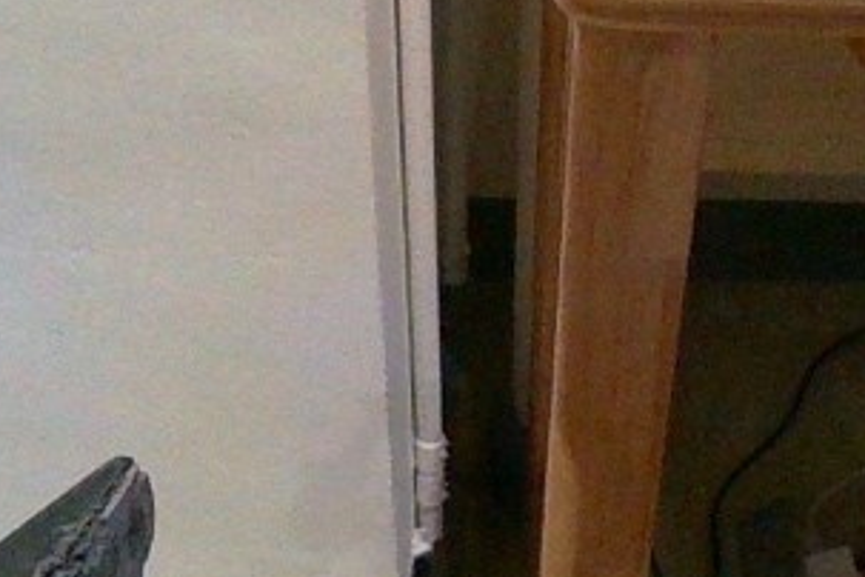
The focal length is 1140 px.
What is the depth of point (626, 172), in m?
0.334
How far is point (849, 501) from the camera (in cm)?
120.8
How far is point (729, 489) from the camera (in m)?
1.226
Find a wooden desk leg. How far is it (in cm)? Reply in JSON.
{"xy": [632, 84], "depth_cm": 31.7}
